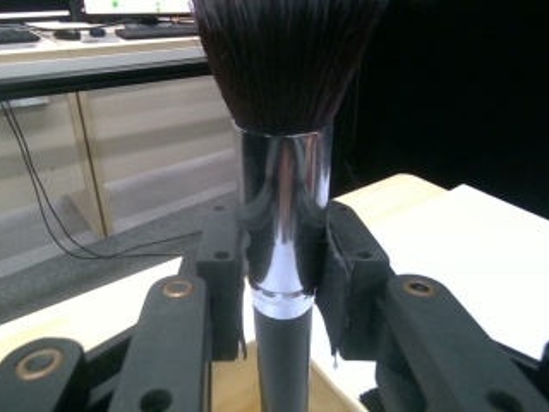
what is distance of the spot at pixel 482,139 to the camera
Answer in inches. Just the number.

42.2

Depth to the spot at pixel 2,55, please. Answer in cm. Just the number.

94.9

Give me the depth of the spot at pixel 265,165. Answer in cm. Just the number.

7.5

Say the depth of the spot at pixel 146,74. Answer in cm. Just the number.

90.3

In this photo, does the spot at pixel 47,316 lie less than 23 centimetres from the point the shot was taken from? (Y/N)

N.

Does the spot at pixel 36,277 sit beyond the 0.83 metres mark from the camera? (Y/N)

Y.

